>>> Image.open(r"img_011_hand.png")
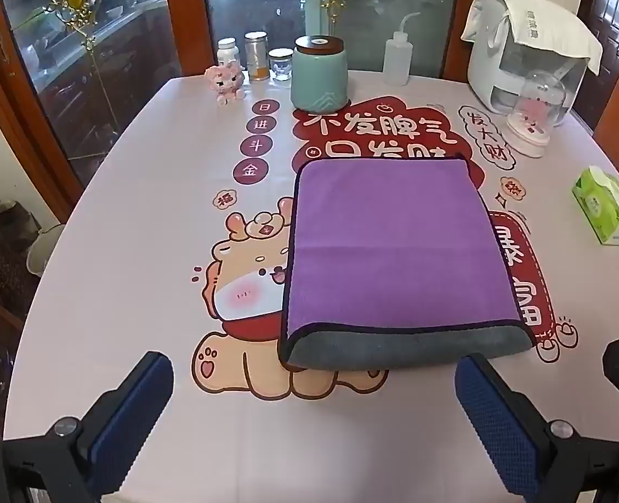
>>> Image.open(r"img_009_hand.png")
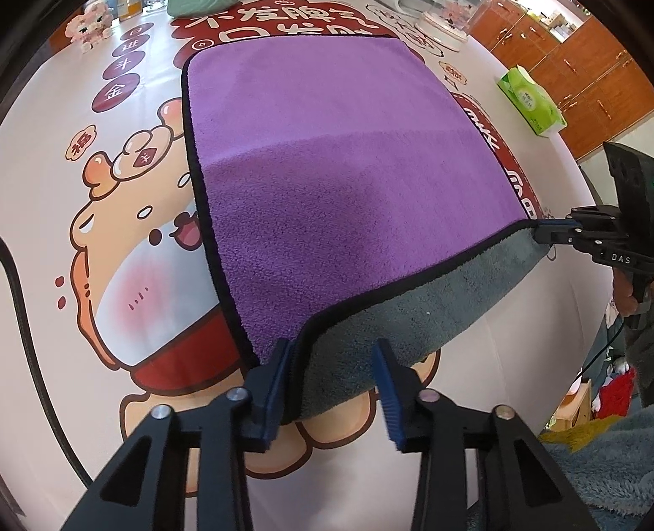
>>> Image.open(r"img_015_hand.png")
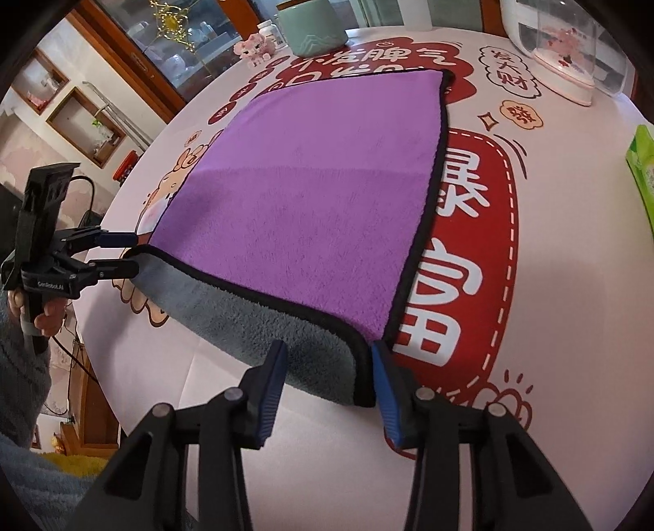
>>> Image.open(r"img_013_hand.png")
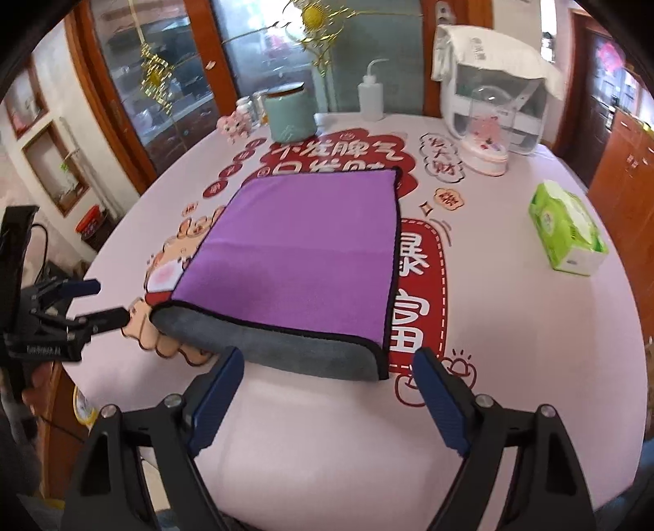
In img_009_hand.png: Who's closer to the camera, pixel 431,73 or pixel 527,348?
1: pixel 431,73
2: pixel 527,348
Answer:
2: pixel 527,348
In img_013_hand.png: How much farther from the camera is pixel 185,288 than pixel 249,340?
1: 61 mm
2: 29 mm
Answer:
1: 61 mm
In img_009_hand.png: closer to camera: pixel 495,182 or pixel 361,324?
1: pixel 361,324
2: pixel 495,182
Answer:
1: pixel 361,324
